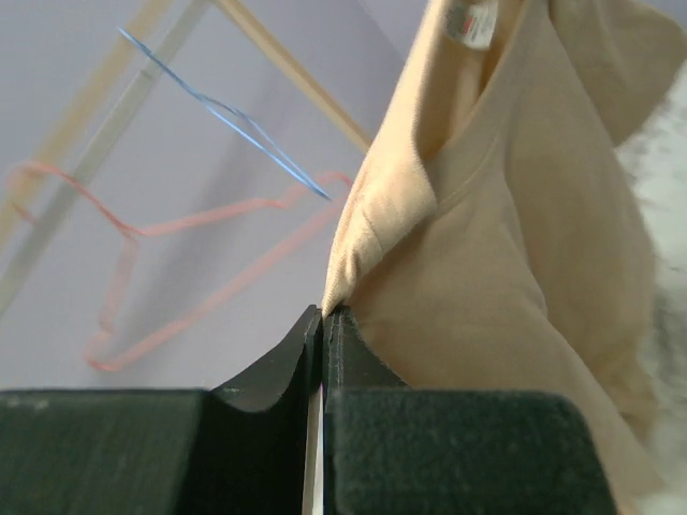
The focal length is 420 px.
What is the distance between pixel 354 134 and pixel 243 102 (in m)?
0.191

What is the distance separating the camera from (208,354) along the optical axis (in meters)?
0.625

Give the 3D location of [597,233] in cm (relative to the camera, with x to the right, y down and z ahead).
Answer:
(15.7, -1.9, 26.1)

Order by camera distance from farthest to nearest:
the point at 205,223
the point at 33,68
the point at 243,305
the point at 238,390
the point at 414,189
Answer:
the point at 243,305 > the point at 205,223 > the point at 33,68 > the point at 414,189 > the point at 238,390

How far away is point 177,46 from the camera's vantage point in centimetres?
57.9

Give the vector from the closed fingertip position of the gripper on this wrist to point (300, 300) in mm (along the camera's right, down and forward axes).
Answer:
(-76, 47, 587)

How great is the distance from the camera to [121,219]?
0.547m

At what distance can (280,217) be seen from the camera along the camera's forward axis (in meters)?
0.709

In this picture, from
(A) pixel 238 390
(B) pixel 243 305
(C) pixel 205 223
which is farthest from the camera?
(B) pixel 243 305

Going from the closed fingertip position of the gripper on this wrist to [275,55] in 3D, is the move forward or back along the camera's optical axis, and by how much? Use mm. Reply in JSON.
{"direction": "forward", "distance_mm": 384}

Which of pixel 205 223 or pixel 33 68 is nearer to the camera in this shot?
pixel 33 68

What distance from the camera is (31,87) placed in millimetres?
472

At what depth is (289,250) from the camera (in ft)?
2.364

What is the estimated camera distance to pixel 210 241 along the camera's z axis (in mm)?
626

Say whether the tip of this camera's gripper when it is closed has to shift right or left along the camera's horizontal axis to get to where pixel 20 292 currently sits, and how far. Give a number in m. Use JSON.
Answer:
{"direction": "left", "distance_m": 0.367}

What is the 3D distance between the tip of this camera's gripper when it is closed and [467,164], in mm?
86

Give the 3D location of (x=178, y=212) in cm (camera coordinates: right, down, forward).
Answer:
(-23.9, -7.1, 59.5)

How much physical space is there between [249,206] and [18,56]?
32.5 centimetres

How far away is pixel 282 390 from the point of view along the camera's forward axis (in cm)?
7.6

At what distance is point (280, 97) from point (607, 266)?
58.9 centimetres

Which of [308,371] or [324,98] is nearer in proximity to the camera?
[308,371]

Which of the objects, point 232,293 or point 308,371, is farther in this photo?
point 232,293

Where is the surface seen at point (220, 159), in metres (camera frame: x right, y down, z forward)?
(-0.193, -0.158, 0.638)

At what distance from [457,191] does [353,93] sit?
0.711 metres

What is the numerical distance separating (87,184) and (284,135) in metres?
0.316

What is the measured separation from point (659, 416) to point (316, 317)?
1.723ft

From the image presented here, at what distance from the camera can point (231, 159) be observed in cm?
65.0
